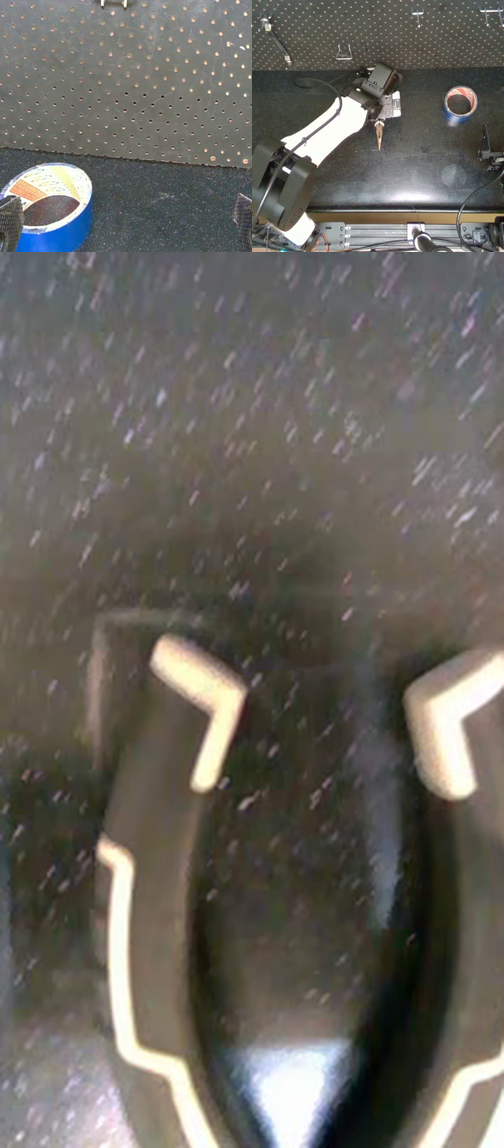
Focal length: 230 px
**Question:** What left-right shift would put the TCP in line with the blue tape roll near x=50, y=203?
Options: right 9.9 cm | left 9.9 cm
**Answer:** left 9.9 cm

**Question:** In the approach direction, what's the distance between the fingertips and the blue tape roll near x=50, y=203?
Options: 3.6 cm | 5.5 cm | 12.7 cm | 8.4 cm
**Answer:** 12.7 cm

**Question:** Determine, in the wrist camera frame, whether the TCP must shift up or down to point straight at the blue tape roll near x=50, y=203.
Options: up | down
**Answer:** down

